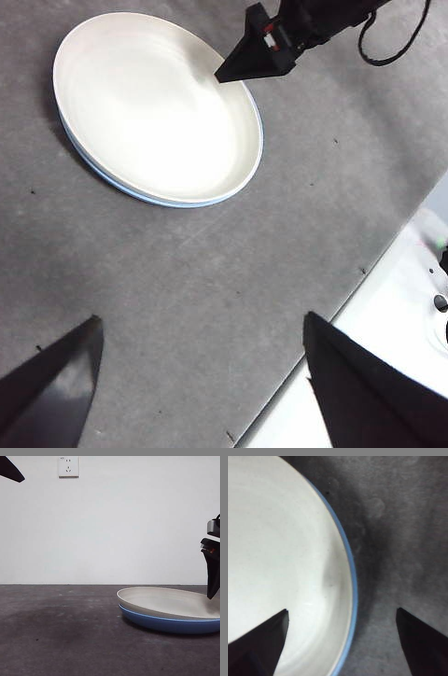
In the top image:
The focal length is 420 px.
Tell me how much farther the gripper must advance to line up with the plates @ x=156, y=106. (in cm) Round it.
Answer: approx. 33 centimetres
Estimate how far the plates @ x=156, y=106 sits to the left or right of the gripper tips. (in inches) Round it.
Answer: left by 2 inches
